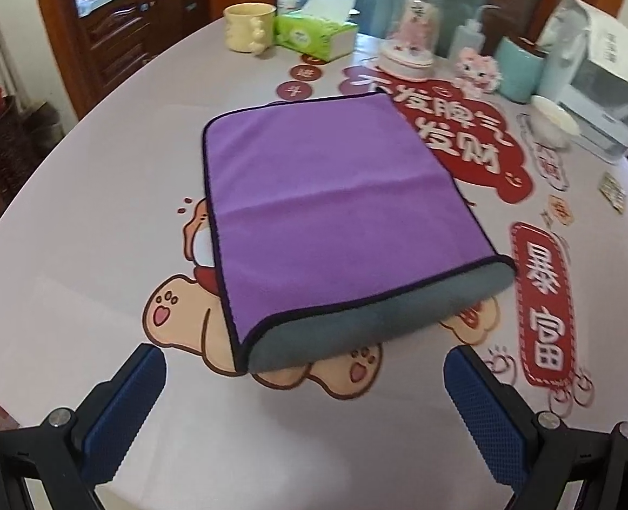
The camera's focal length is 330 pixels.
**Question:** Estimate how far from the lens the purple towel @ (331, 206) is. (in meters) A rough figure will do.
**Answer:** 0.34 m

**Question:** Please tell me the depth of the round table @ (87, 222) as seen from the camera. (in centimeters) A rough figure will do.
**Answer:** 31 cm

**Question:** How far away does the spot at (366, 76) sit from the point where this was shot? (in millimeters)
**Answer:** 516 mm

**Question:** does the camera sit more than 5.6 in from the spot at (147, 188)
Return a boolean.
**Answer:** true

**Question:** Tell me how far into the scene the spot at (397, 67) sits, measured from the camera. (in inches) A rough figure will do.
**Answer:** 20 in

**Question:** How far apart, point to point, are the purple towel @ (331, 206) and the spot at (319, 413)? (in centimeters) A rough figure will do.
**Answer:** 20 cm

